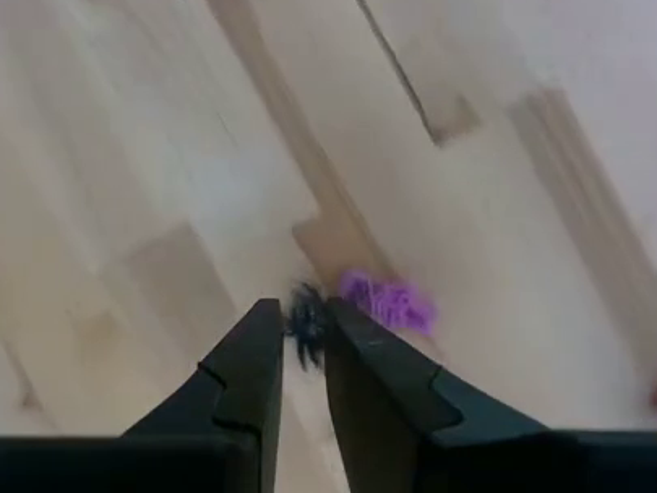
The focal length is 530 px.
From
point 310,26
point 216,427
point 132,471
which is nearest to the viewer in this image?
point 132,471

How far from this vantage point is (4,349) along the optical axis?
0.624 feet

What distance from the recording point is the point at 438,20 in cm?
17.7

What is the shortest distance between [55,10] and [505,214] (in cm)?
17.2

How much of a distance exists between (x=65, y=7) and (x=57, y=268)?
0.309 feet

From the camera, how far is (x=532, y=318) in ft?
0.62

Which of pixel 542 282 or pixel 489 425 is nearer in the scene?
pixel 489 425

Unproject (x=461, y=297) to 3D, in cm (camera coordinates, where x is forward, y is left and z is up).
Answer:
(18.9, -4.5, -1.7)

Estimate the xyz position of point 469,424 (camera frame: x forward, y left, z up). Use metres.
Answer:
(0.064, -0.016, -0.021)

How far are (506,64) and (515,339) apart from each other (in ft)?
0.30

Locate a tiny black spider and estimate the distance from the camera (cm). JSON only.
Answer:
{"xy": [309, 325], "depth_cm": 18.7}

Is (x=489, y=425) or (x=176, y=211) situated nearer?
(x=489, y=425)

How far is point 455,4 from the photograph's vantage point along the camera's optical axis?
17.7cm

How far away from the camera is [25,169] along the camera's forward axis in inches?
7.16

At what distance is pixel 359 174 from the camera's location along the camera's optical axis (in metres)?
0.18

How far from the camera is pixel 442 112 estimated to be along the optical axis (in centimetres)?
18.1

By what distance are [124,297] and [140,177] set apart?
1.76 inches

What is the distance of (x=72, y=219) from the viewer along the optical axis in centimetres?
18.4
